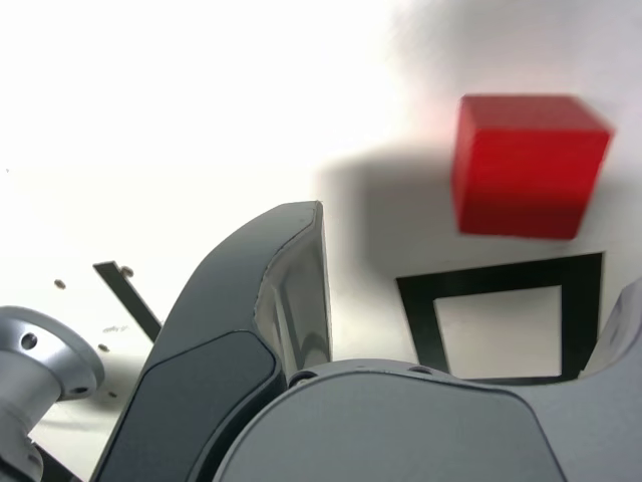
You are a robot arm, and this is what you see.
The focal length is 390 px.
- the red cube at column 527, row 166 camera depth (cm): 12.3
- closer to camera (the point at column 218, row 390 vs the point at column 297, row 101): point at column 218, row 390
- depth at the point at column 595, row 311 (cm): 19.8
